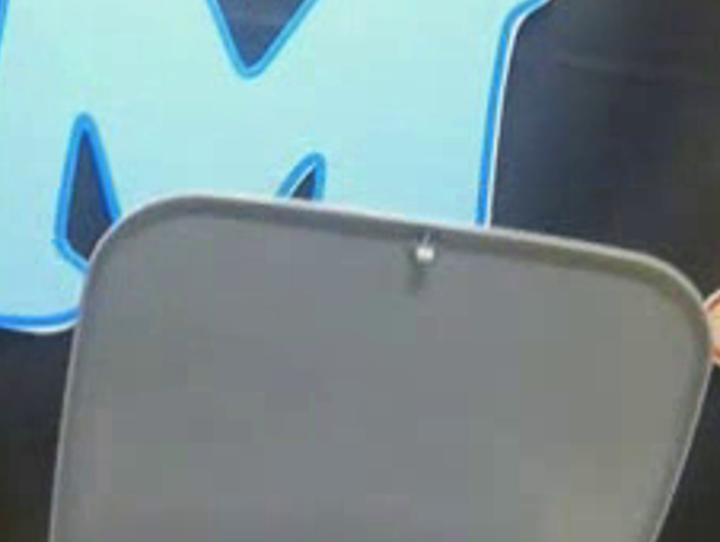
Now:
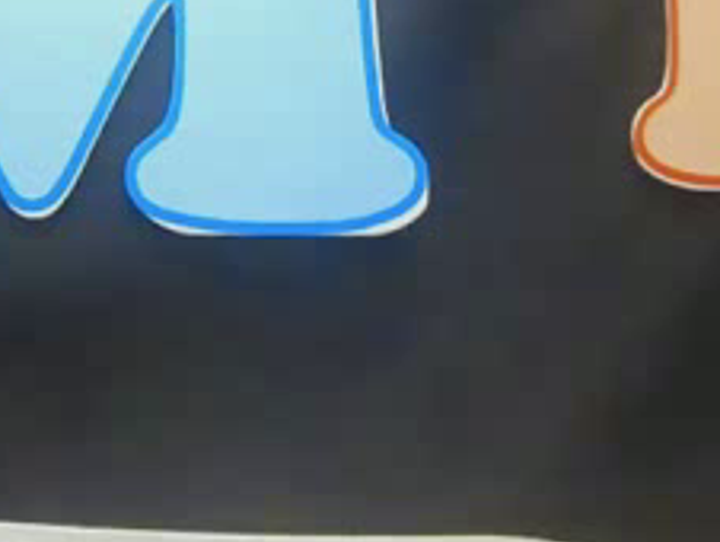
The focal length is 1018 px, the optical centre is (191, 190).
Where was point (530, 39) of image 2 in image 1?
[626, 226]
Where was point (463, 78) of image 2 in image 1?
hidden
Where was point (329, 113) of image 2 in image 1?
hidden
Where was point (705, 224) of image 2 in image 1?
out of view
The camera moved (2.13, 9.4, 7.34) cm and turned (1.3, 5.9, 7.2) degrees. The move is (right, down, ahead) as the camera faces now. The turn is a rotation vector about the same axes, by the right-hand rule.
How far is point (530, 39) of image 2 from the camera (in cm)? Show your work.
Same point in image 1: (626, 226)
Lens distortion: too large to triangulate
Depth: about 48.8 cm
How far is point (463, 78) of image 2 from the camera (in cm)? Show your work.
Same point in image 1: hidden, so can't triangulate
Depth: about 48.6 cm
